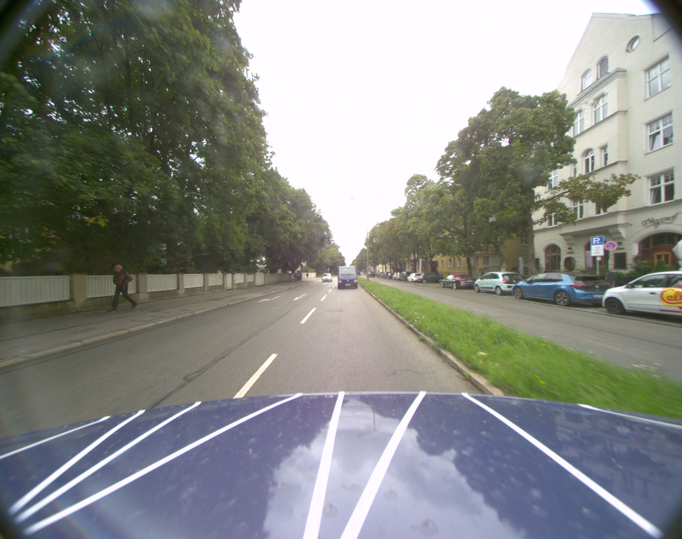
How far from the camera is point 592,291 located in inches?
399

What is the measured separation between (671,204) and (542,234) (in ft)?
31.7

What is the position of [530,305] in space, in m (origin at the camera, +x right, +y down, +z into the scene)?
(9.35, 1.68, 11.91)

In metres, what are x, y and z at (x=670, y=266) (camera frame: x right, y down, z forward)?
(20.08, -0.35, 14.65)

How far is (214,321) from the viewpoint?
30.3 feet

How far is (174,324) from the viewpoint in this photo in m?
8.86

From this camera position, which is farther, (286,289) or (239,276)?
(286,289)

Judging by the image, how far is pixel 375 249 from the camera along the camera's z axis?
58804 millimetres

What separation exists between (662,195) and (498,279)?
437 inches

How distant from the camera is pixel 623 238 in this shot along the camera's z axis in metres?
16.9

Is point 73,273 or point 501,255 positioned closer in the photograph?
point 73,273

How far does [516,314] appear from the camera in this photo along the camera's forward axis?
29.8 feet

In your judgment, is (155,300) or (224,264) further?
(224,264)

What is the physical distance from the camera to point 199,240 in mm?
15514

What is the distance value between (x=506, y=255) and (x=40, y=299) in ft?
144

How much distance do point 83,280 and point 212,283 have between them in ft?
30.8

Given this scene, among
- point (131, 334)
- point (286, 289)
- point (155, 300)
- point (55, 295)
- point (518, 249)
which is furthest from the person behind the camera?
point (518, 249)

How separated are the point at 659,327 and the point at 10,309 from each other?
20.2 m

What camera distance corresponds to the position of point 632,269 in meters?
14.6

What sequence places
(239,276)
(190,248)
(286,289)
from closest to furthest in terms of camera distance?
1. (190,248)
2. (239,276)
3. (286,289)

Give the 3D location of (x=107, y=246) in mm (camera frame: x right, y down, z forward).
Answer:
(-10036, -1098, 10247)

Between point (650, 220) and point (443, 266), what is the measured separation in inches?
1317

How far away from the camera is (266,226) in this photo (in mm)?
26648
